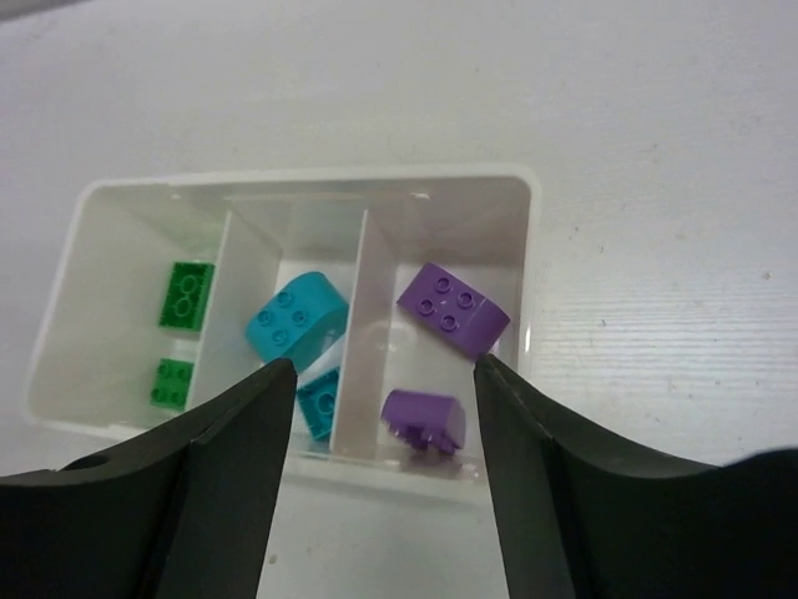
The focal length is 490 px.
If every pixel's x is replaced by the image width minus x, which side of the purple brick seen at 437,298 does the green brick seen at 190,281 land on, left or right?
right
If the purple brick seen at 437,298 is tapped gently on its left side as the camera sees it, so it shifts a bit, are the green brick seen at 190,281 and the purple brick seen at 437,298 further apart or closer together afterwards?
further apart
